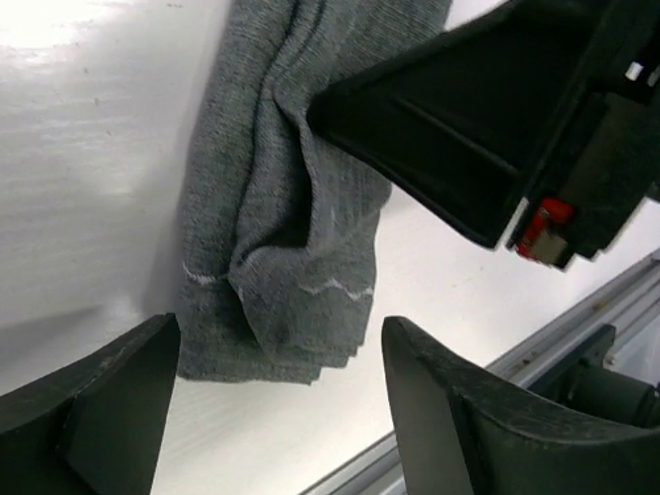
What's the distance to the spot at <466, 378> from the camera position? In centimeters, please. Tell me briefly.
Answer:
Approximately 9.9 centimetres.
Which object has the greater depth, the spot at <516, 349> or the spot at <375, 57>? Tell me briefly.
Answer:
The spot at <516, 349>, by depth.
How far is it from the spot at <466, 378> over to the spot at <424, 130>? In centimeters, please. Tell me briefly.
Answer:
Around 8.5 centimetres.
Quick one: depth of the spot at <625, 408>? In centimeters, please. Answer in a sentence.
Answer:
It's roughly 43.0 centimetres from the lens.
